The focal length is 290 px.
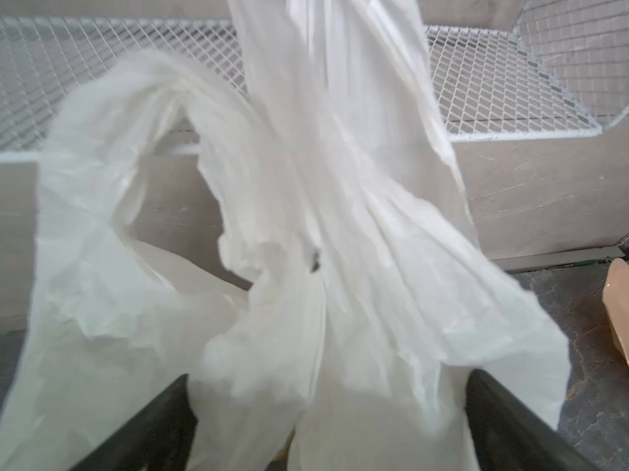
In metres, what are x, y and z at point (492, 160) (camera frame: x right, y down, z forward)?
(0.194, -0.076, 0.297)

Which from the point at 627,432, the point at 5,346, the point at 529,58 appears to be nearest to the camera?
the point at 529,58

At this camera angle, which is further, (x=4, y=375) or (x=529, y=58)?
(x=4, y=375)

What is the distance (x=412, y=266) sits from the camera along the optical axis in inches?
3.31

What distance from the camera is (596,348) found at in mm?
353

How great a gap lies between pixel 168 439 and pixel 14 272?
1.251 ft

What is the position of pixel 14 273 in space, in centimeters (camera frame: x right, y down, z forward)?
(-32.6, 3.9, 33.5)

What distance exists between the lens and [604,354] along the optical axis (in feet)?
1.14

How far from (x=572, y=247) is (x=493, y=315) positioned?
0.53 meters

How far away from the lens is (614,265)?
1.139 ft

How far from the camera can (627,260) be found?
0.46m

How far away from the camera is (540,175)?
1.056 feet

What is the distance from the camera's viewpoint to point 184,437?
9.1cm

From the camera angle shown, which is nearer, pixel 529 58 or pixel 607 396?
pixel 529 58

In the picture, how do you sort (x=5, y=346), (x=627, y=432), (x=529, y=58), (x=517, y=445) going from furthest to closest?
(x=5, y=346)
(x=627, y=432)
(x=529, y=58)
(x=517, y=445)

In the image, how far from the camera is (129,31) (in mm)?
179

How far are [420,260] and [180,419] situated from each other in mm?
84

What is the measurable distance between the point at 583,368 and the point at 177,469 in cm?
46.2

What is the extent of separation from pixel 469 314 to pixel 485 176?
28.2 cm

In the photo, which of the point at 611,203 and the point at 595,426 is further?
the point at 611,203

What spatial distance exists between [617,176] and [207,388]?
0.50 metres

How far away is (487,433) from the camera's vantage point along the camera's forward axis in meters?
0.08

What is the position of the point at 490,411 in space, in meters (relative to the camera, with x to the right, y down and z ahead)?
(0.050, 0.047, 0.079)
